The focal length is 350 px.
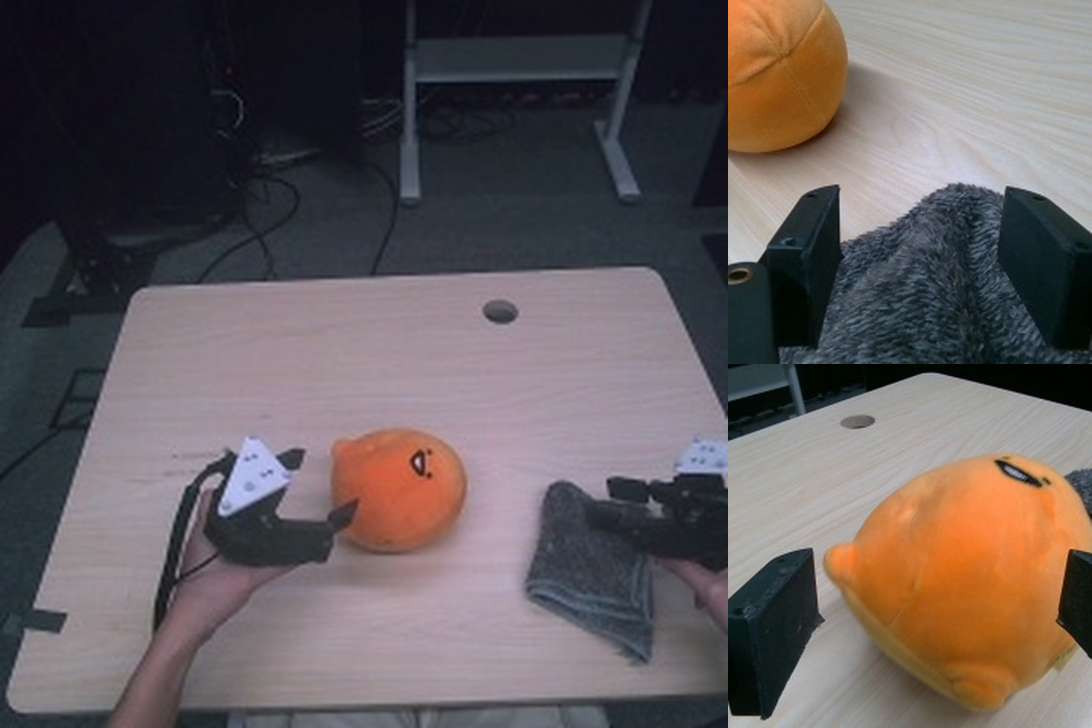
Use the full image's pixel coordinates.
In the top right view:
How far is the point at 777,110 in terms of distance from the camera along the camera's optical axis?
203mm

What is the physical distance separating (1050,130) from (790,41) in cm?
16.1

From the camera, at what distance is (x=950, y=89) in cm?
26.6

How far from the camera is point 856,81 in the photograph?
297 mm

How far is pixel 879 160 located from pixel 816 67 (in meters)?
0.07

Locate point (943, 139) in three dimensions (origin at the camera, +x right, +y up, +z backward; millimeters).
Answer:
(22, 27, -232)

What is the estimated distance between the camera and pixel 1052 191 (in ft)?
0.63

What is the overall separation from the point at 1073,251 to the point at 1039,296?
0.051 ft

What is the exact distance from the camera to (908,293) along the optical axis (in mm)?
99

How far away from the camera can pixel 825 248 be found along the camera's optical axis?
81mm

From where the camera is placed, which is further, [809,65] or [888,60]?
[888,60]

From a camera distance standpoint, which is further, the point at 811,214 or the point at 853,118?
the point at 853,118

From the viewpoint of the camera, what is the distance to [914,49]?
31.4 cm

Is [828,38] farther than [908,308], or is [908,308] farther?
[828,38]

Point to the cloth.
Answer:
[932, 300]

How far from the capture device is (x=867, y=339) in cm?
10.7

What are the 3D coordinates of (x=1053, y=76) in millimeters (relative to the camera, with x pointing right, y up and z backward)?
(101, 74, -255)

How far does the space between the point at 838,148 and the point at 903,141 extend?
0.152ft
